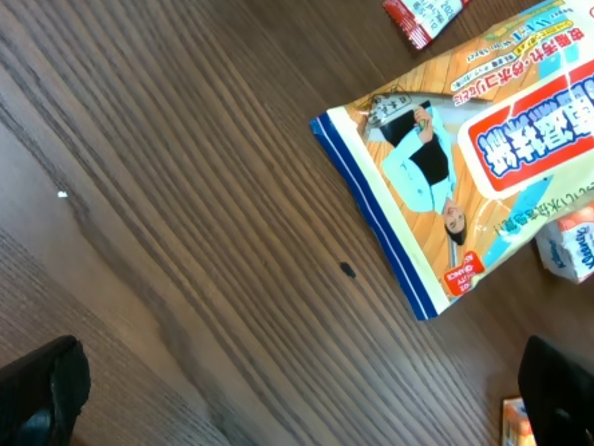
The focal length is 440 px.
Q1. What translation, sideways and vertical only, points the jaws at the snack bag at (x=566, y=109)?
A1. Right by 0.142 metres, up by 0.017 metres

